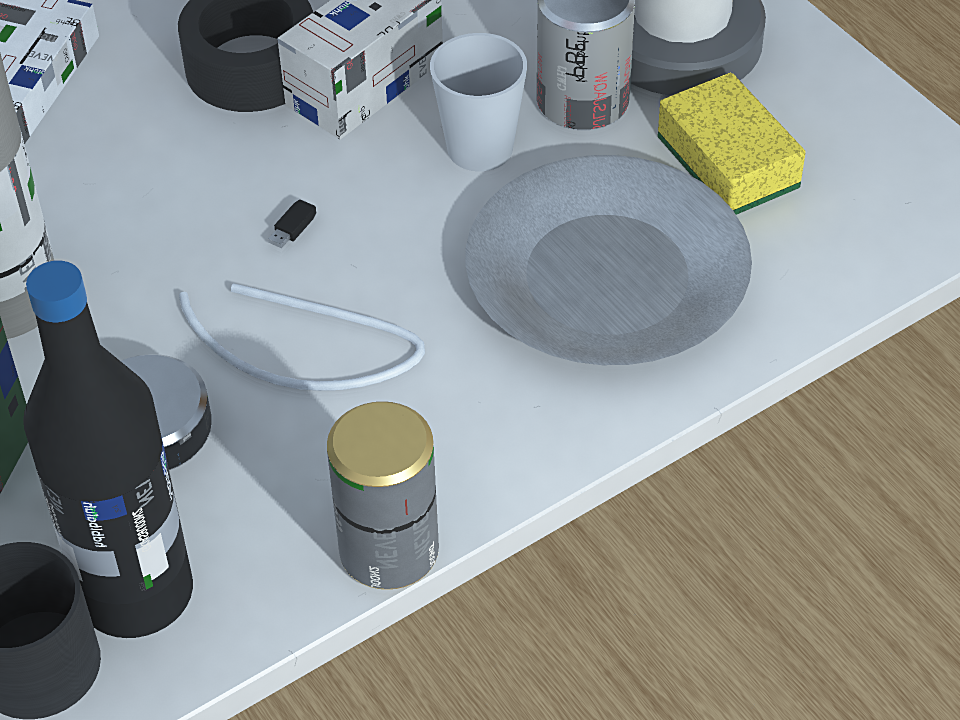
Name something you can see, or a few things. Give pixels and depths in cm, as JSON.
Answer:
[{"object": "bottle", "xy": [103, 467], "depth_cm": 115.8}, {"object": "plate", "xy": [608, 260], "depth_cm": 149.5}]

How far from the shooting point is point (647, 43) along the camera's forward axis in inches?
63.08

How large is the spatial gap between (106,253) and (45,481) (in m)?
0.361

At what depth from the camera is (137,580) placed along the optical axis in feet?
4.098

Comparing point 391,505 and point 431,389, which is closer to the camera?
point 391,505

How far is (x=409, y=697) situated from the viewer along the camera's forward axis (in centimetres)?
233.7

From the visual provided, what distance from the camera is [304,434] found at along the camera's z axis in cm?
139.9

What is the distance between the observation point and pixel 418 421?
1.250 metres

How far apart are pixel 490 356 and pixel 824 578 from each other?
3.629 feet

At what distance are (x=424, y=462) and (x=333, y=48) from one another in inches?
17.45

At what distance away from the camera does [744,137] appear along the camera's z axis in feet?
5.006

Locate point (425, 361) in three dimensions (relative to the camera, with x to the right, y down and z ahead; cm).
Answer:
(-3.9, 0.1, 144.0)

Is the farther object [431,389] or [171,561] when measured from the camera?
[431,389]

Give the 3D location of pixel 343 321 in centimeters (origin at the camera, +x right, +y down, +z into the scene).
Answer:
(-9.9, -2.8, 146.5)

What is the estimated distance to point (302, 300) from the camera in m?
1.471

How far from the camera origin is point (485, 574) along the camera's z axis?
8.022 ft

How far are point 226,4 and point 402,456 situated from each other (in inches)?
21.86

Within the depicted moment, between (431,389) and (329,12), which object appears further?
(329,12)
